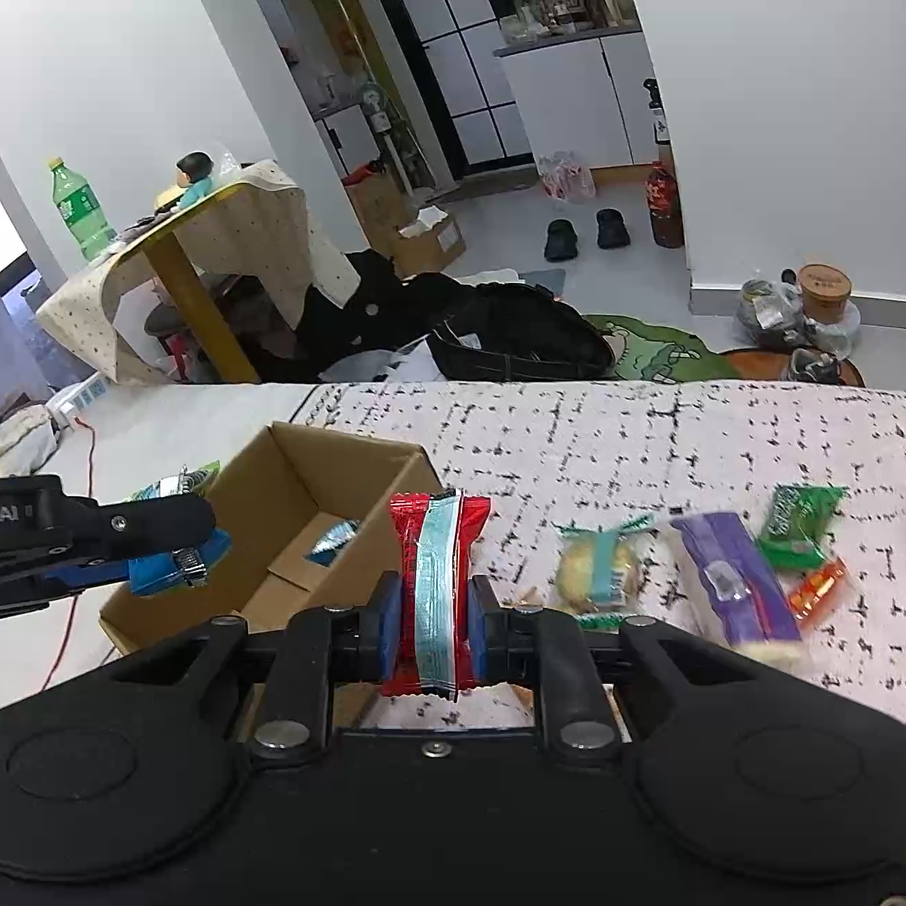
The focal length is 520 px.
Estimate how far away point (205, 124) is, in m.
1.322
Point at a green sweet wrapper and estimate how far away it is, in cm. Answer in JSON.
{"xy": [799, 517], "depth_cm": 23.7}
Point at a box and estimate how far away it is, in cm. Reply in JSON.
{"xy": [377, 199], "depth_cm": 179.7}
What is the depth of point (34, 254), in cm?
128.2
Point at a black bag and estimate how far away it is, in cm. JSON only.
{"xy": [532, 338], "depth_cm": 107.9}
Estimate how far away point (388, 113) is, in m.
2.551
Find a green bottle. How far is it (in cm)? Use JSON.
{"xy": [79, 205], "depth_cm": 72.7}
